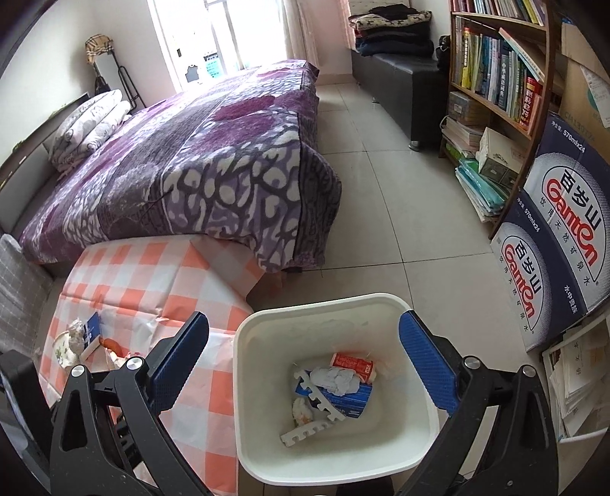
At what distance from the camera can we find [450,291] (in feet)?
1.736

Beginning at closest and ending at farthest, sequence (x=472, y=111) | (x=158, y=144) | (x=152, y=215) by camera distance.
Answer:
(x=152, y=215) < (x=158, y=144) < (x=472, y=111)

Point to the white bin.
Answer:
[244, 382]

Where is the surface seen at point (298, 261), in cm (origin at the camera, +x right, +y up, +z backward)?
(-1.3, -2.3, -46.9)

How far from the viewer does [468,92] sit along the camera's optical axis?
520 mm

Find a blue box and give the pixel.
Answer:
(349, 400)

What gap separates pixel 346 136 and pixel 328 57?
1.305 metres

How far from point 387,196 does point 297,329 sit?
620mm

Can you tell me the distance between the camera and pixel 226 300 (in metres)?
0.340

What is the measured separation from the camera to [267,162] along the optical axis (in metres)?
0.375

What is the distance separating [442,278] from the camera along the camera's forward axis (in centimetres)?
55.6

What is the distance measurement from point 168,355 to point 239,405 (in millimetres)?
207

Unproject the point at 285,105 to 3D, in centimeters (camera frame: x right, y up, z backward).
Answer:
(-5.0, 36.8, -52.0)

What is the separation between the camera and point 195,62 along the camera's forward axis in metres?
2.426

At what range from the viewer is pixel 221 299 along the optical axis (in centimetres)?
33.9

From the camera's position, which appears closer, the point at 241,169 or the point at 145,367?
the point at 145,367

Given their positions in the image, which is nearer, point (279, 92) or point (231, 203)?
point (231, 203)

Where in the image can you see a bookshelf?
(496, 77)

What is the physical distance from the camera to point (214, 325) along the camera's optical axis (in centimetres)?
31.2

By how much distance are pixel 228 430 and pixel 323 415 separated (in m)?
0.269

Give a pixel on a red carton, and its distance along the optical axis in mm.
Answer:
[352, 364], 431 mm
